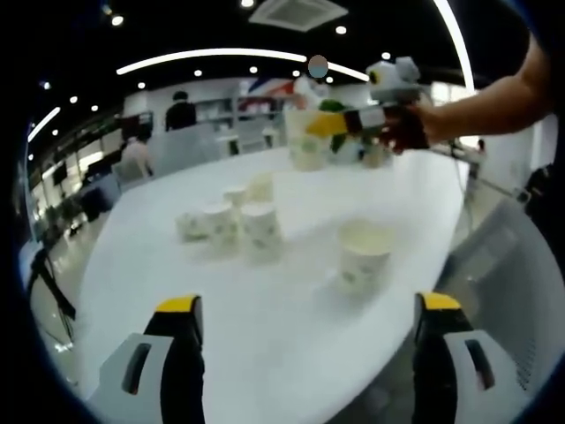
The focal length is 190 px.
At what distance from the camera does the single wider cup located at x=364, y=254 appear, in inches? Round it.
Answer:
7 in
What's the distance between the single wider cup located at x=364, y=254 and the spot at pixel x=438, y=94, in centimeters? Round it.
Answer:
596 cm
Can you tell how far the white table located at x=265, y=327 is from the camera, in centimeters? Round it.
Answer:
19 cm
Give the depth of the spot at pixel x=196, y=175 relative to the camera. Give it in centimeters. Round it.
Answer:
80 cm
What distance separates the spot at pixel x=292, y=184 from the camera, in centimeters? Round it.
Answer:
60 cm
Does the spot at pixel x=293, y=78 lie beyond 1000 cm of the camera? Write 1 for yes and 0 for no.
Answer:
0
